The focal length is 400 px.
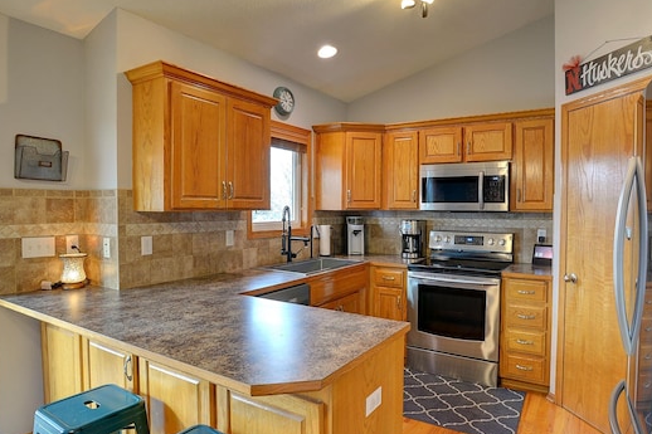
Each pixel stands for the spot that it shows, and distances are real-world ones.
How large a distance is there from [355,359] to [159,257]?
5.95ft

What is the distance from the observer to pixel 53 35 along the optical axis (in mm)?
2477

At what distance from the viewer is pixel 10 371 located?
233 centimetres

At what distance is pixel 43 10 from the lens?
7.55 feet

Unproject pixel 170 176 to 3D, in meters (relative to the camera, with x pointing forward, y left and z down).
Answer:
(2.39, 0.90, -0.24)

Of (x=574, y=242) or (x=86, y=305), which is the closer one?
(x=86, y=305)

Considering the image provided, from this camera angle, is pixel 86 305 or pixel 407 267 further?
pixel 407 267

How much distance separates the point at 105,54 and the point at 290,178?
1886 mm

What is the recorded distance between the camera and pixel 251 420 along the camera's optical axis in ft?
4.55

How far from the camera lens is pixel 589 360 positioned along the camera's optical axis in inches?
95.6

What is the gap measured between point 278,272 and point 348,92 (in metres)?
2.23

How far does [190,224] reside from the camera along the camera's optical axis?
286cm

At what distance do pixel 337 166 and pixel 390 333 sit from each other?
2617mm

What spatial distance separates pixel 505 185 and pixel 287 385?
2.84 meters

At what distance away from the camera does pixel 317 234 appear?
13.4 ft

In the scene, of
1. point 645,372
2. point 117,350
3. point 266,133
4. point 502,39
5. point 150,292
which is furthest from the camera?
point 502,39

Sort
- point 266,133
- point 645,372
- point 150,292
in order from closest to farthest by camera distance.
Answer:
point 645,372 < point 150,292 < point 266,133

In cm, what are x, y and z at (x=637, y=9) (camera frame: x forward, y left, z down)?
(211, -176, -117)

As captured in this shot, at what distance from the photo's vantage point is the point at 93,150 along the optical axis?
2571 millimetres

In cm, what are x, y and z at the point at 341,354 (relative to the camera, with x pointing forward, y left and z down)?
(134, -6, 46)

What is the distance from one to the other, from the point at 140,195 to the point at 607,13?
3.06m

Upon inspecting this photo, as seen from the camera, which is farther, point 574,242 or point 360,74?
point 360,74

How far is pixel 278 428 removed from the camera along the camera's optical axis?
1.32 m
